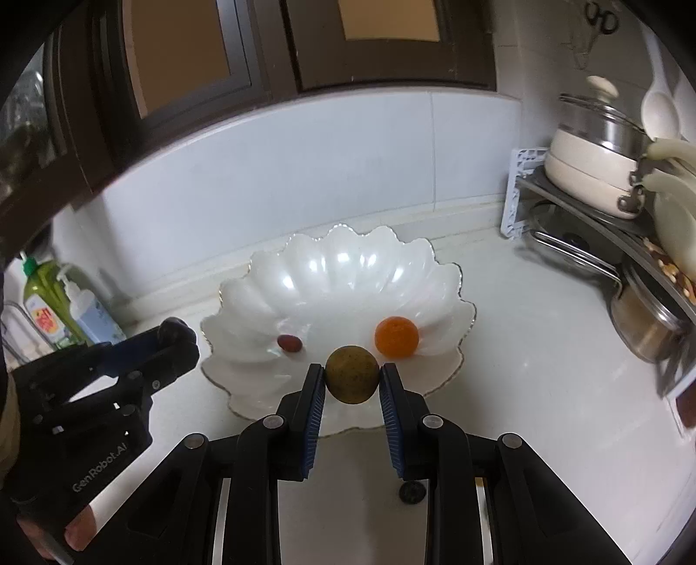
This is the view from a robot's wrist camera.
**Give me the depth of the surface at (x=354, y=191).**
Approximately 36.9 centimeters.

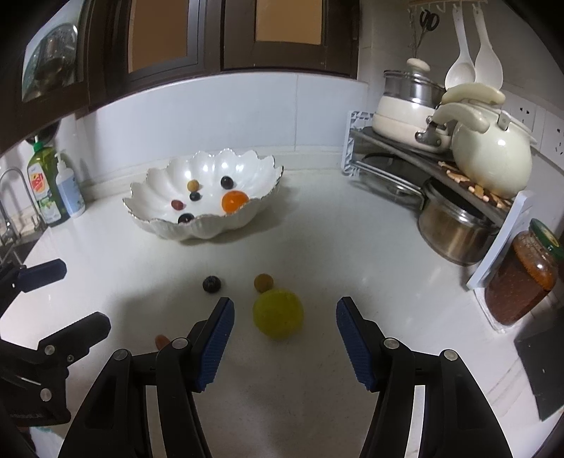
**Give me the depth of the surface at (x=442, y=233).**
Approximately 28.3 centimeters.

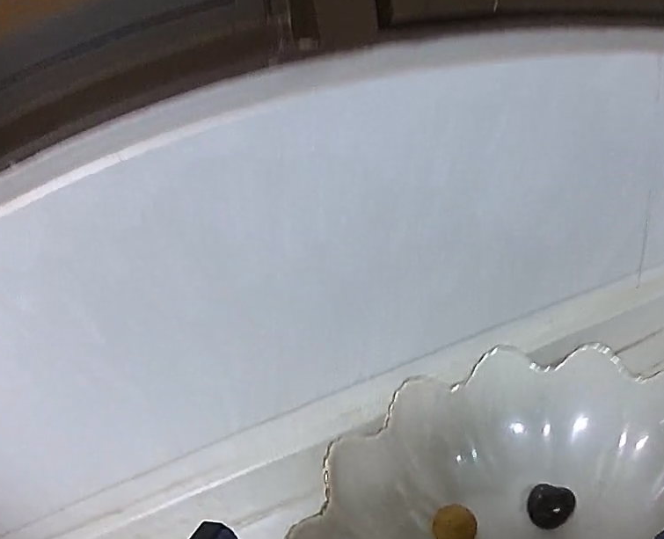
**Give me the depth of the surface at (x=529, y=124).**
Approximately 30.2 centimeters.

